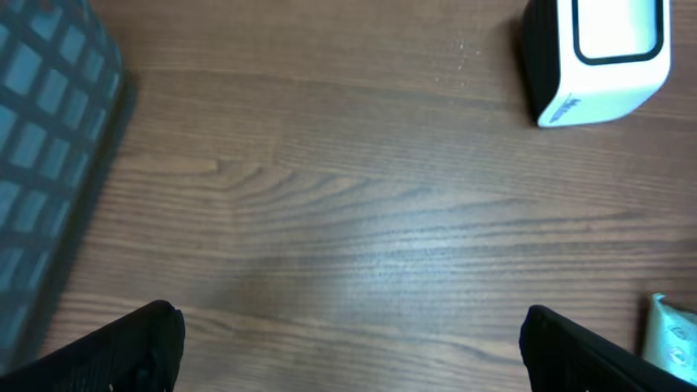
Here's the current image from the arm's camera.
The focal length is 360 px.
<question>I'm trying to aim at the green packet @ <671, 330> — tell me the sideways and up/down shift. Roughly is fine.</question>
<answer>right 24 centimetres and down 13 centimetres</answer>
<question>Range to the green packet @ <671, 330>? Roughly is fine.</question>
<answer>roughly 26 centimetres</answer>
